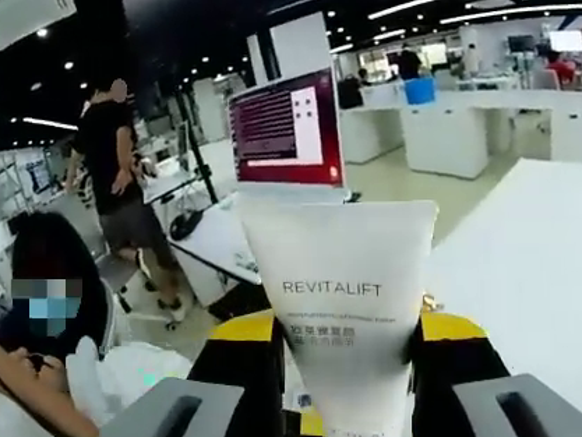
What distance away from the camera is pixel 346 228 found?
0.079 metres

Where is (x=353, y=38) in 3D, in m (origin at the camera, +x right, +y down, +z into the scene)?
(1.076, -3.395, 4.743)

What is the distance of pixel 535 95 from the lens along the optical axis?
198.3cm

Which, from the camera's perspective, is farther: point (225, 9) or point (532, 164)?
point (532, 164)

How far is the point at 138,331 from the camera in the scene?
5.880ft

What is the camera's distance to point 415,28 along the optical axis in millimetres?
4440

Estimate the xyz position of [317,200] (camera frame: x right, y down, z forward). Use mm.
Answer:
(49, -34, 551)

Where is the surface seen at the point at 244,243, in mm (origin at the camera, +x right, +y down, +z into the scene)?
(-80, 44, 507)

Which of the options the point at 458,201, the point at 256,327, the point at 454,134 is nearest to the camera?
the point at 256,327

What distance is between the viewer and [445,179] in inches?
102.21

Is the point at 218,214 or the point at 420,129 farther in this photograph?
the point at 420,129

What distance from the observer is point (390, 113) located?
3666 millimetres

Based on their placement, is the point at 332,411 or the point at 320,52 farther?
the point at 320,52

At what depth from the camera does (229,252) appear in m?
0.501

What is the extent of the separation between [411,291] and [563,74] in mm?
4687

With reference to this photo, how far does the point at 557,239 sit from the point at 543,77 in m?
3.998

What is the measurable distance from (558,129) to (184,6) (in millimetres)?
2401

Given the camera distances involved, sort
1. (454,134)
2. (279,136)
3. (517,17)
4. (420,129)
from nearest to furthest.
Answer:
(279,136), (454,134), (420,129), (517,17)

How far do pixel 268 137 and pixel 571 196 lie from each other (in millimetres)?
838

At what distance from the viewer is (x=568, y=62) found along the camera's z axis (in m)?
2.403

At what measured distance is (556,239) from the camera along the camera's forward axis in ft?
1.484

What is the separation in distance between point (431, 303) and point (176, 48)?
0.719 m

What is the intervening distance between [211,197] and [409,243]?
1.484 meters
